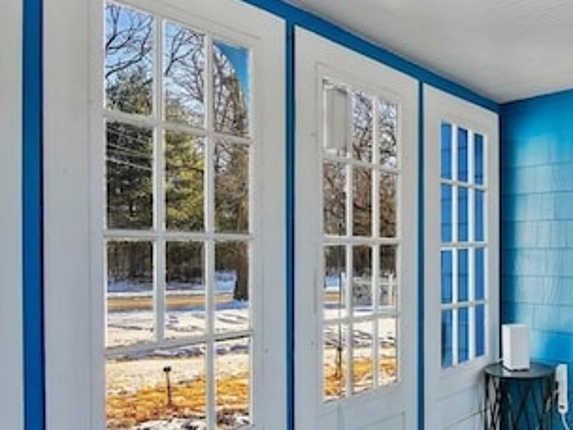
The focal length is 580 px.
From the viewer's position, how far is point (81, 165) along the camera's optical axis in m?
1.94

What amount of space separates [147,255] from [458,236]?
79.8 inches

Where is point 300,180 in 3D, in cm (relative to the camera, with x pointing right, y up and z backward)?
(7, 14, -250)

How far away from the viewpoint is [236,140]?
2.31 m

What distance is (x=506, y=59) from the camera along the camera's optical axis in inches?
120

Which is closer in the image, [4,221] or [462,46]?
[4,221]

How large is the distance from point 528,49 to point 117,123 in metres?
2.04

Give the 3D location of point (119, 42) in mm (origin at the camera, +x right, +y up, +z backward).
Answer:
(-510, 547, -2075)

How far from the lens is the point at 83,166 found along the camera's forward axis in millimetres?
1941

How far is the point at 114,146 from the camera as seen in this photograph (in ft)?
6.66

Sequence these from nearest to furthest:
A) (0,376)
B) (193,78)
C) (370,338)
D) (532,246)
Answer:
(0,376), (193,78), (370,338), (532,246)

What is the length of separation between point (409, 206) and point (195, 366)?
1.43 m

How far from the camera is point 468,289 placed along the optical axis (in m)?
3.48

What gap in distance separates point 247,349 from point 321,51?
132cm

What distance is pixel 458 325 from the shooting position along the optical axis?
3.36 metres

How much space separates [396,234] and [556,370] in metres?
1.49

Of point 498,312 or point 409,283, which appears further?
point 498,312

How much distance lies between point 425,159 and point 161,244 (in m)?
1.64

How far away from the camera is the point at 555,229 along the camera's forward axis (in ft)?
11.5

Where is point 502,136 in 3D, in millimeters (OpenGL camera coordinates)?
(1482, 544, -3822)

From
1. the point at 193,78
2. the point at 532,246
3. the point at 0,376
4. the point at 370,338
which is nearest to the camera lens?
the point at 0,376

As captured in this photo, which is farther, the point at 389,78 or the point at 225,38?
the point at 389,78

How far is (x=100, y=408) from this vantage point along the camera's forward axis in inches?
75.5
